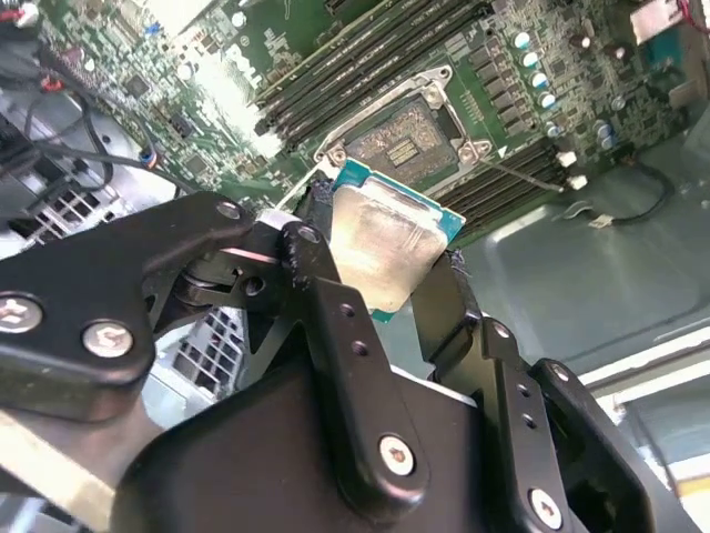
How far away from the viewer does the spot at 123,249 sit?

roughly 3 in

What distance separates the spot at 214,485 from the camera?

roughly 2 in

The spot at 359,432 or the spot at 271,152, which one's closer?

the spot at 359,432

